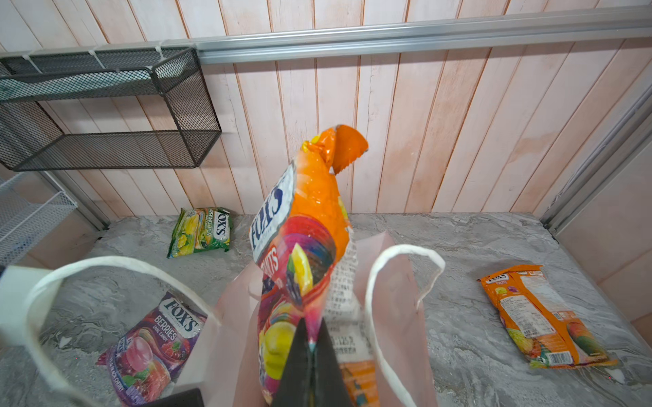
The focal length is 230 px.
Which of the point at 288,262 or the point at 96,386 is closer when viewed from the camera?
the point at 288,262

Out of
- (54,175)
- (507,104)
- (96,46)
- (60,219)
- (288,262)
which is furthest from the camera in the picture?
(54,175)

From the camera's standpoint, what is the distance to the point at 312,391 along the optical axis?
0.210 feet

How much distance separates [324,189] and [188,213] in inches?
23.44

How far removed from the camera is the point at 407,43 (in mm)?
328

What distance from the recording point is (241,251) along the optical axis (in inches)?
21.42

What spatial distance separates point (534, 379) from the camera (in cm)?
34.5

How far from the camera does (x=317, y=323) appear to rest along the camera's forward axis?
0.253 feet

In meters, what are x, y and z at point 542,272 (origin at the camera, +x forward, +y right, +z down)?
(0.457, 0.469, 0.136)

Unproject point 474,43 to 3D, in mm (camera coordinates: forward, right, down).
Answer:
(316, 230, -204)

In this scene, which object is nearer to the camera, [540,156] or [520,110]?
[520,110]

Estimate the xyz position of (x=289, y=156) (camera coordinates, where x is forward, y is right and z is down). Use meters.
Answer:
(0.509, -0.045, -0.090)

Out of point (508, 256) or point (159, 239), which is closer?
point (508, 256)

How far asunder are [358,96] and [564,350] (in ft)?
1.617

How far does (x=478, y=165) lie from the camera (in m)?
0.494

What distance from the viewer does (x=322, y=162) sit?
99 mm

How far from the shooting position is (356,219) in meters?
0.583

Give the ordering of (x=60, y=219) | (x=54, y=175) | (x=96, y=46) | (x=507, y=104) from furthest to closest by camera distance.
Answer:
(x=54, y=175)
(x=60, y=219)
(x=507, y=104)
(x=96, y=46)

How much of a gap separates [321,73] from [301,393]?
0.429 meters

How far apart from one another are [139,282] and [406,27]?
26.71 inches

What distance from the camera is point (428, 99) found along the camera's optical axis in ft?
1.370

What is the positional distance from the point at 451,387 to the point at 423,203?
34.8cm

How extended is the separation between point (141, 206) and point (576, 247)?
108.5 cm
